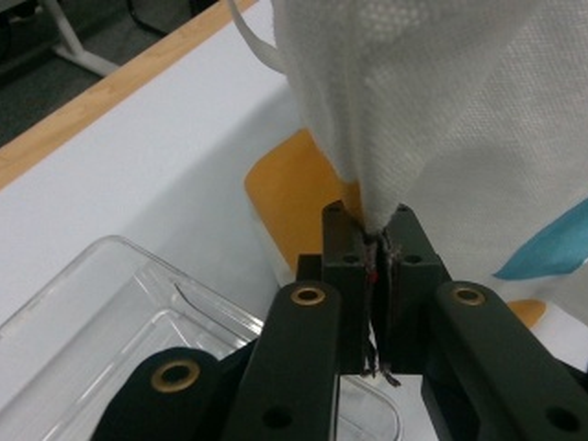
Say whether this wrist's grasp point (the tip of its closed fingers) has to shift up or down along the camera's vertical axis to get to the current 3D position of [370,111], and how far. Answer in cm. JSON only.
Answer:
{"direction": "up", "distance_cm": 2.4}

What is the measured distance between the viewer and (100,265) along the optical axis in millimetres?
200

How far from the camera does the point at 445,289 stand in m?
0.074

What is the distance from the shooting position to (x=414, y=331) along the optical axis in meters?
0.081

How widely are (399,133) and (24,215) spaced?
32.6 cm

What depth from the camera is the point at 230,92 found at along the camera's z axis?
387mm

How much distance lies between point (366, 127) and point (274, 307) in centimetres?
4.0

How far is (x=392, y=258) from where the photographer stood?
0.269 feet

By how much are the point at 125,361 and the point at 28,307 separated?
0.260 ft

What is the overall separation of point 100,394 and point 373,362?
0.664 feet

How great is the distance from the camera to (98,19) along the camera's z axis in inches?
71.85

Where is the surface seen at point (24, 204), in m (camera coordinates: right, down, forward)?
(-0.207, -0.012, 0.325)

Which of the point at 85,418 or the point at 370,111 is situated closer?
the point at 370,111

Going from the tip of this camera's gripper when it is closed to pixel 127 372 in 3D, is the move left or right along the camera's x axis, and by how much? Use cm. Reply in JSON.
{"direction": "left", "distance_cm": 11.4}

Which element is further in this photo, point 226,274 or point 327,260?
point 226,274

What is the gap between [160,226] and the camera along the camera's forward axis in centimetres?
29.7

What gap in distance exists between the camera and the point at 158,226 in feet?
0.976

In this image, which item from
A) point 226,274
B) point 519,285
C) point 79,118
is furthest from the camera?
point 79,118

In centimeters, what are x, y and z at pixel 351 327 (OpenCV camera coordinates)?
(1.2, 2.2, 8.1)

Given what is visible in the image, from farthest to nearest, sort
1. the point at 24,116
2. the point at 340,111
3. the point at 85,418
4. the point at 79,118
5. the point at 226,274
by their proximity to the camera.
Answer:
1. the point at 24,116
2. the point at 79,118
3. the point at 226,274
4. the point at 85,418
5. the point at 340,111

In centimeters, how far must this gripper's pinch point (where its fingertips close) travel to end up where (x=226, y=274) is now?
17.2

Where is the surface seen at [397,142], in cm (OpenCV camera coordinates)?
(2.2, -1.6, 8.2)

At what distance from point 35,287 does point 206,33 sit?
347mm

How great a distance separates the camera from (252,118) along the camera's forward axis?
0.361 m

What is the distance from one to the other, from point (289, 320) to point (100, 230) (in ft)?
0.895

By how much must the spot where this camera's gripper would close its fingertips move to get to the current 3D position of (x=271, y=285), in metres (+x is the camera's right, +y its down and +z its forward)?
(-0.033, 0.040, 0.148)

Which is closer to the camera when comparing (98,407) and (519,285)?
(519,285)
